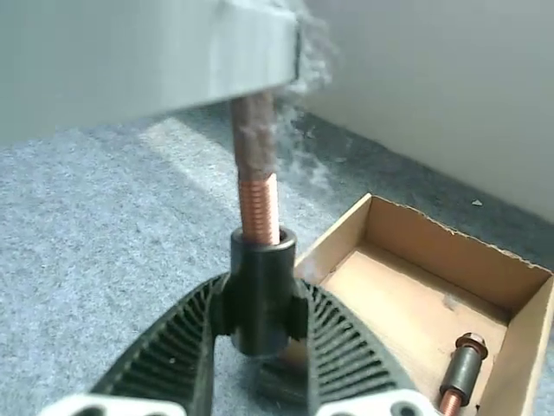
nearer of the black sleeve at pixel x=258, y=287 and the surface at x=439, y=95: the black sleeve at pixel x=258, y=287
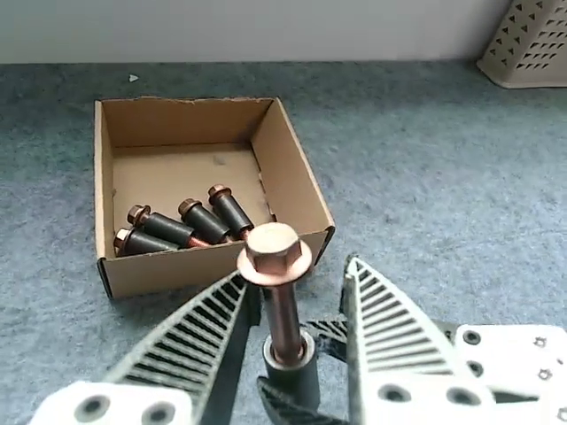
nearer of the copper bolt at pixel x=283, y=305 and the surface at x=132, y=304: the copper bolt at pixel x=283, y=305
